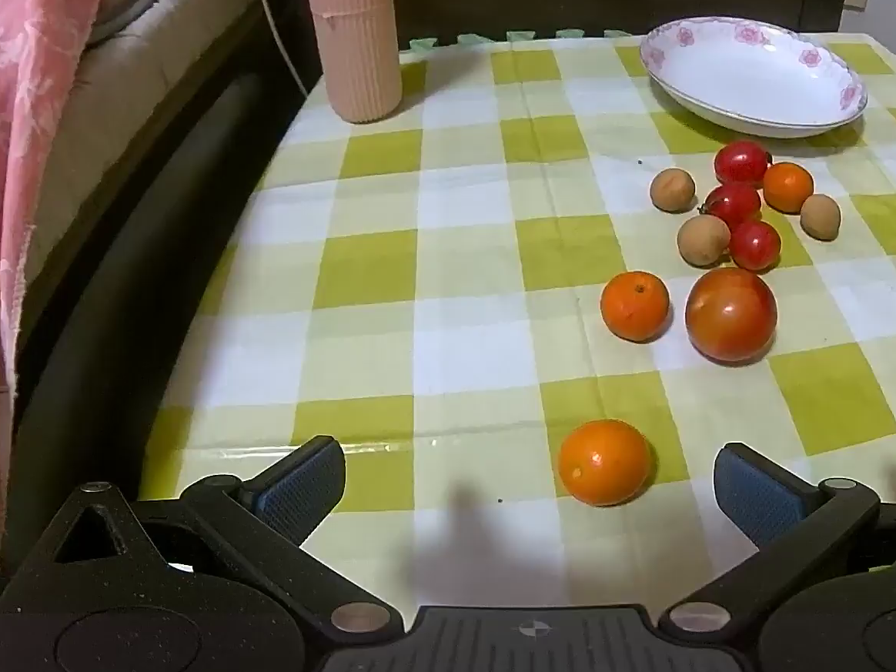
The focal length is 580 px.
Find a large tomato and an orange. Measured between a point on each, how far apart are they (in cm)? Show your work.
Large tomato: pixel (730, 314), depth ≈ 24.4 cm
Orange: pixel (634, 305), depth ≈ 26.2 cm
Offset in the image plane ≈ 4.1 cm
Depth offset = 26.2 - 24.4 = 1.8 cm
Straight-line distance = √(offset in the image plane² + depth offset²) = √(4.1² + 1.8²) = 4.5 cm
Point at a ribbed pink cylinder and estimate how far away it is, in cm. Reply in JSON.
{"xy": [351, 1], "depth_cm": 33.0}
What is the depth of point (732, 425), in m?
0.242
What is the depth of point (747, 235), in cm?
29.6
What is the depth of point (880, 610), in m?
0.054
